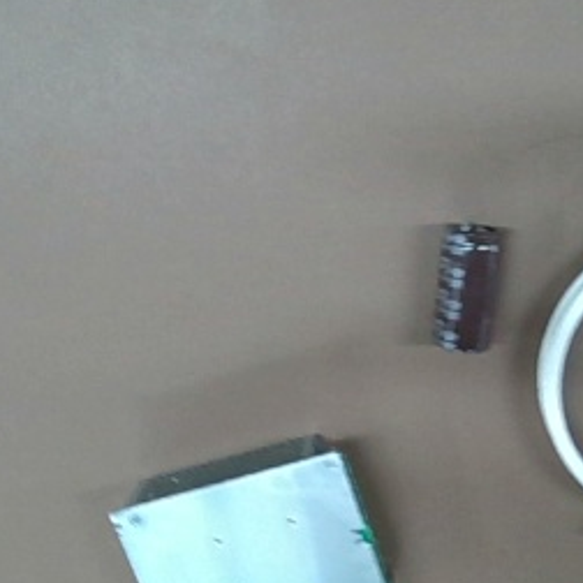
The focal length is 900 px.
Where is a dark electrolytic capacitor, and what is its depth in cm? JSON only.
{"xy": [468, 283], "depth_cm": 44.3}
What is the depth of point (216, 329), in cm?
48.5
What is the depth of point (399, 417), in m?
0.495
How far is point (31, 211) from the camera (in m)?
0.471
